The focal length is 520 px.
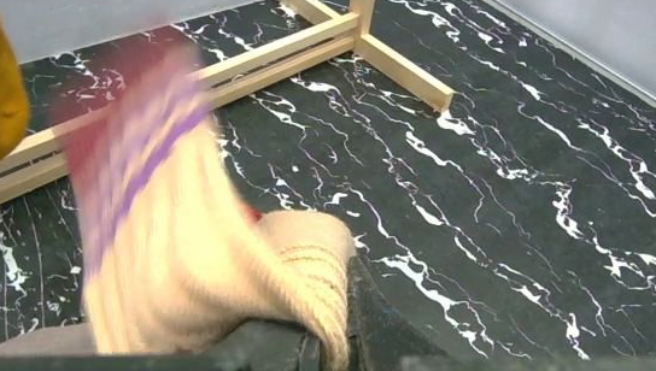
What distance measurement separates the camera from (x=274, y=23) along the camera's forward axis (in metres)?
0.619

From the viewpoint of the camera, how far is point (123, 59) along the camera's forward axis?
21.27 inches

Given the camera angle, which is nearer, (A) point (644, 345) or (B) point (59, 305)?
(B) point (59, 305)

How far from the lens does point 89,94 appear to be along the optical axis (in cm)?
49.8

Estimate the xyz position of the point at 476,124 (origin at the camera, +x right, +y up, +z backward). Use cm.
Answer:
(15.2, 6.2, -53.0)

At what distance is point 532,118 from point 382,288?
0.280 meters

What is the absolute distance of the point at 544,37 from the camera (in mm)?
670

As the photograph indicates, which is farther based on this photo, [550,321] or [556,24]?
[556,24]

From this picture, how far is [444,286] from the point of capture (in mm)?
392

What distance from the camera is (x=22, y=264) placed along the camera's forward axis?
0.367 meters

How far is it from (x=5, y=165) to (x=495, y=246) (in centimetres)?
37.7

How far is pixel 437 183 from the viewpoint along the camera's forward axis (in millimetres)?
467

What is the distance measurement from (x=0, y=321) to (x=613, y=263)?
1.505 ft

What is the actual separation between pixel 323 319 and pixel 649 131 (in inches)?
23.06

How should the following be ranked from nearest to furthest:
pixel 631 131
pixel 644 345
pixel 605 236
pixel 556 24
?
pixel 644 345
pixel 605 236
pixel 631 131
pixel 556 24

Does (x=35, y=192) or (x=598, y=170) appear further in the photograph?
(x=598, y=170)

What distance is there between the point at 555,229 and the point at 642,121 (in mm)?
224

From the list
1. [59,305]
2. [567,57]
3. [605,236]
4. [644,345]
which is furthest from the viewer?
[567,57]

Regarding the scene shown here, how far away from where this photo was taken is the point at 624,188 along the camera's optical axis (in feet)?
1.602

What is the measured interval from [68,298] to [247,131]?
0.685 ft

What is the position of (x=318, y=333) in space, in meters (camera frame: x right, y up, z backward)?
(-0.001, -0.025, -0.088)

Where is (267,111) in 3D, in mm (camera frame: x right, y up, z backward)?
(-58, 71, -508)

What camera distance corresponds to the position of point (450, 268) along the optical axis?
1.327 ft
